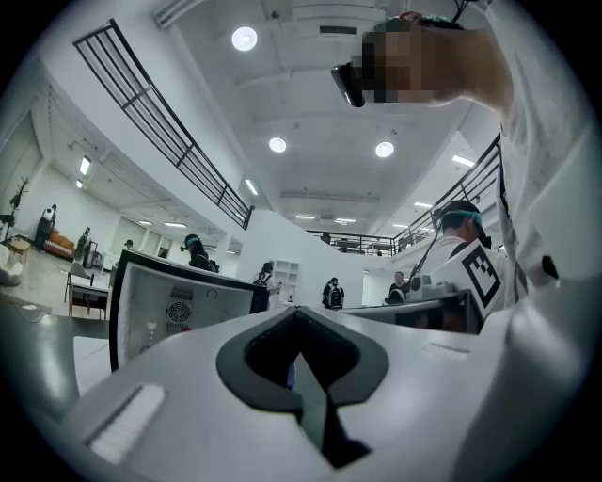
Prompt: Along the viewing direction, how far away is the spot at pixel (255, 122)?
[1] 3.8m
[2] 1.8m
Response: 1

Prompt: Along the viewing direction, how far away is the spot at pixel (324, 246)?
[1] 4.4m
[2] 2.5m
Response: 1

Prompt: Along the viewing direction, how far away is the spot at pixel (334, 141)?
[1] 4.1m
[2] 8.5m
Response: 1

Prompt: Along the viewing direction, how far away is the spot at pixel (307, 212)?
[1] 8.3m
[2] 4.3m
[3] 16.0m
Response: 1

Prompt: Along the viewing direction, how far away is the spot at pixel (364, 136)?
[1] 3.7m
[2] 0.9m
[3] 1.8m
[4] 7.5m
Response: 1

